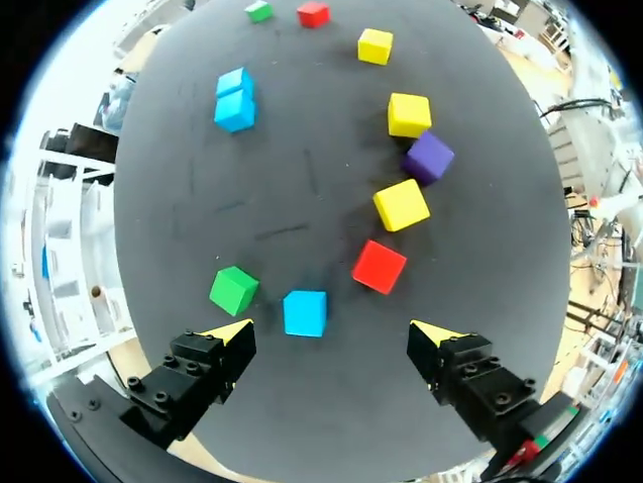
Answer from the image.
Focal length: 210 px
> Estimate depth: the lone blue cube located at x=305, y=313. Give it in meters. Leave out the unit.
0.154
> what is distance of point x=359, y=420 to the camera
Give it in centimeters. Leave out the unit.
17.7
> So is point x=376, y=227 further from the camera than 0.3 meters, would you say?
No
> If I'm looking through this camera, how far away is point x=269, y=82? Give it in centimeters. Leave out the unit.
18.3
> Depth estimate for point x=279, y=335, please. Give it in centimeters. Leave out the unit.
18.8
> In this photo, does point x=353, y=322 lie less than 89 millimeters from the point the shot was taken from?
No
